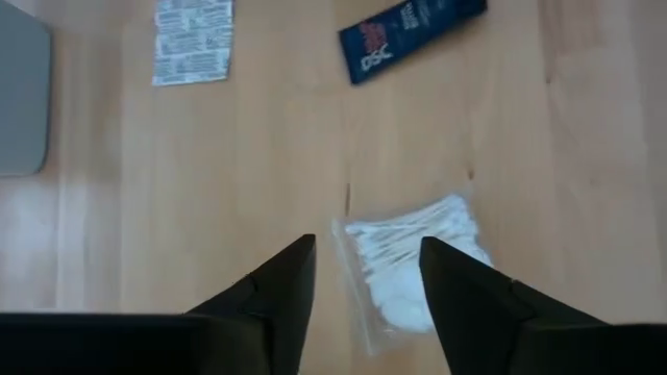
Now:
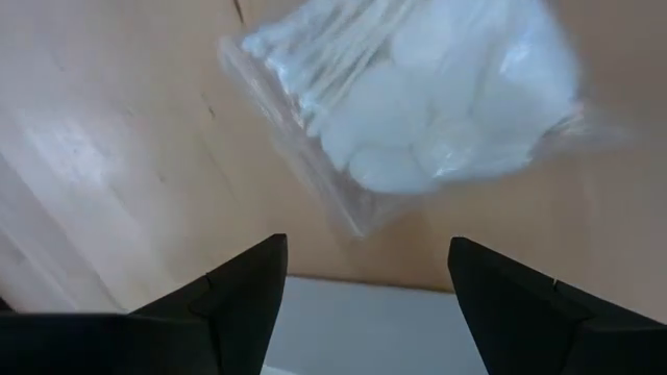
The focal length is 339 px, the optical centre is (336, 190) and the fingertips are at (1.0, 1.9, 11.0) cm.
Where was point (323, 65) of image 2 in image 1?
[387, 251]
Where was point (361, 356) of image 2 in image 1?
out of view
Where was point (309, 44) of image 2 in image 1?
[382, 239]
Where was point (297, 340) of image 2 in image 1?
out of view
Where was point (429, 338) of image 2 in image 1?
out of view
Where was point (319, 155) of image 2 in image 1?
[366, 297]
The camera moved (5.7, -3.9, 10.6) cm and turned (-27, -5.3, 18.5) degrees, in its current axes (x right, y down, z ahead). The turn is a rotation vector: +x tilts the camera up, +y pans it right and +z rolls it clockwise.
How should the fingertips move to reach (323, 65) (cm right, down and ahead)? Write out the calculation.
In image 1: (387, 251)
Lens distortion: small
Without the rotation = (387, 251) rotated by (27, 5.3, -18.5) degrees = (413, 63)
Parallax in x = 413 − 323 = 90 px
Pixels from centre = 413 − 336 = 77 px
Depth = (focal length × move right − pixels from centre × move ahead) ÷ parallax = (339 × 5.7 − 77 × 10.6) ÷ 90 = (1932.3 − 816.2) ÷ 90 = 1116.1 ÷ 90 = 12.4 cm
Right of the camera = (x − centre x) × depth ÷ focal length = (323 − 336) × 12.4 ÷ 339 = -0.5 cm
Down from the camera = (y − centre y) × depth ÷ focal length = (65 − 190) × 12.4 ÷ 339 = -4.6 cm
From the fingertips = (right, down, depth) − fingertips = (-0.5, -4.6, 12.4) − (1.0, 1.9, 11.0) = (-1.5, -6.5, 1.4) cm
If I closed now, would that point be between the fingertips? no
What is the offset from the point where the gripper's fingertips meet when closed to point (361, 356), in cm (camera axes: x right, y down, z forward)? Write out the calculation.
In image 1: out of view, so can't triangulate
Estimated depth ≈ 13.8 cm
Right of the camera = (x − centre x) × depth ÷ focal length = (361 − 336) × 13.8 ÷ 339 = 1.0 cm
Down from the camera = (y − centre y) × depth ÷ focal length = (356 − 190) × 13.8 ÷ 339 = 6.8 cm
From the fingertips = (right, down, depth) − fingertips = (1.0, 6.8, 13.8) − (1.0, 1.9, 11.0) = (0.0, 4.9, 2.8) cm
If I closed now, would that point be between the fingertips? no
